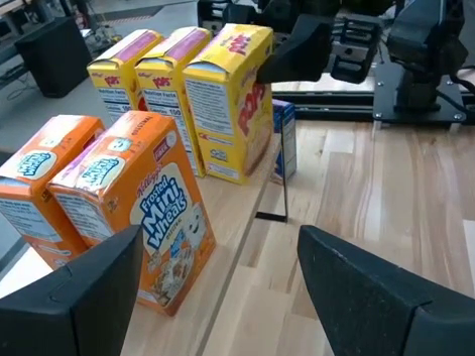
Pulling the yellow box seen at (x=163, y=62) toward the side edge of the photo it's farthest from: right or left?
right
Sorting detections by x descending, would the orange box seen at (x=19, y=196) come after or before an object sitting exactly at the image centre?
after
